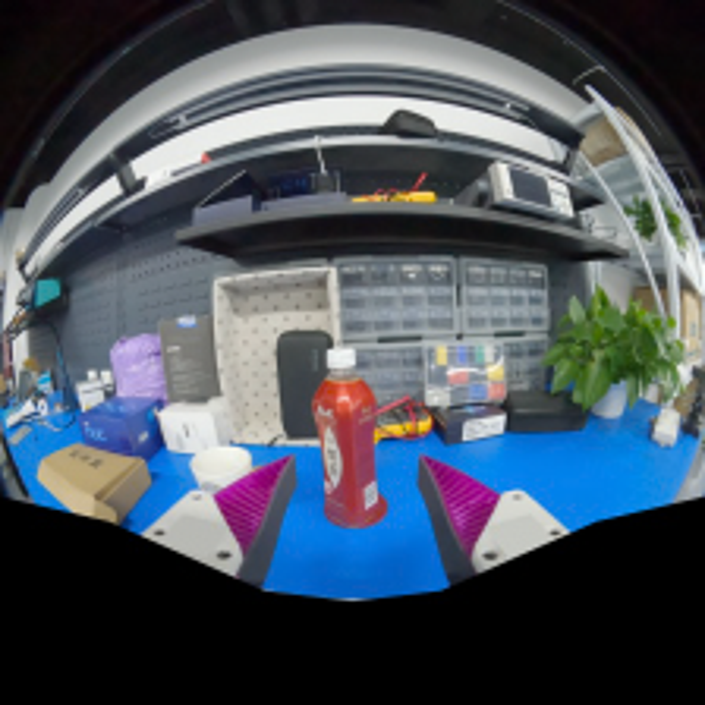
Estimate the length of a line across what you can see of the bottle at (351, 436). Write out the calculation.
Real size ≈ 5.8 cm
Edges: (318, 440), (372, 435)
Size in the image = √((372 - 318)² + (440 - 435)²) = 54 px
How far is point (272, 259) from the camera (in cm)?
74.3
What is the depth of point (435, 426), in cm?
56.5
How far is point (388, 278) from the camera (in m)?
0.592
